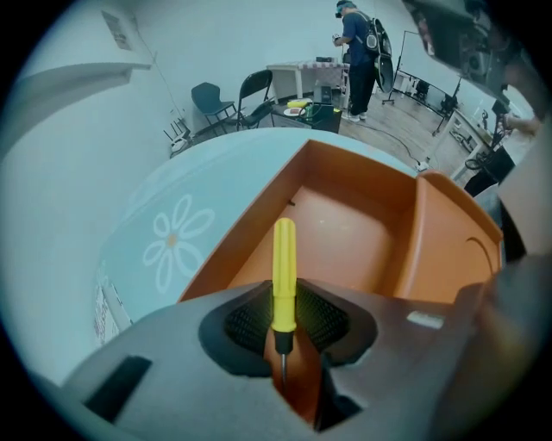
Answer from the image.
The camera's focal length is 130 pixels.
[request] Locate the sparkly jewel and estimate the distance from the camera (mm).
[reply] There isn't a sparkly jewel in this view.
[request] How much distance separates the camera from the box floor seen at <345, 225> (mm)?
[reply] Around 138mm.
